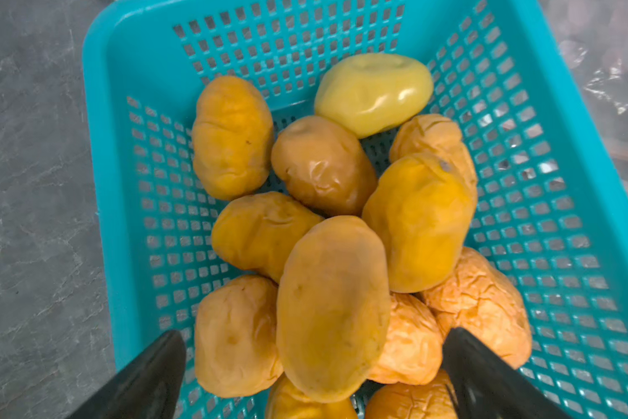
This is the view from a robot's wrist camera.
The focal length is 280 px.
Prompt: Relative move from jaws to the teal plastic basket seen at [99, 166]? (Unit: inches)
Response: 4.6 inches left, then 1.2 inches up, then 3.3 inches forward

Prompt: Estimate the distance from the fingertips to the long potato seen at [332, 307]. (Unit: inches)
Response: About 1.4 inches

